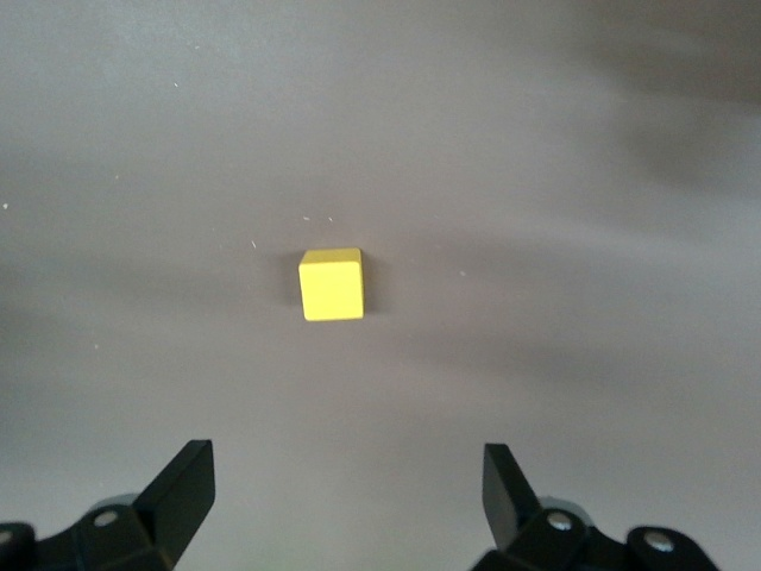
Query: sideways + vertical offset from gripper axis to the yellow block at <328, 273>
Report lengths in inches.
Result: 1.2 inches to the left, 1.8 inches up
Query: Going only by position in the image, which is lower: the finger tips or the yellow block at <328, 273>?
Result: the finger tips
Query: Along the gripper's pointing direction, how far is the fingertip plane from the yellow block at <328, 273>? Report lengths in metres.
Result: around 0.215 metres
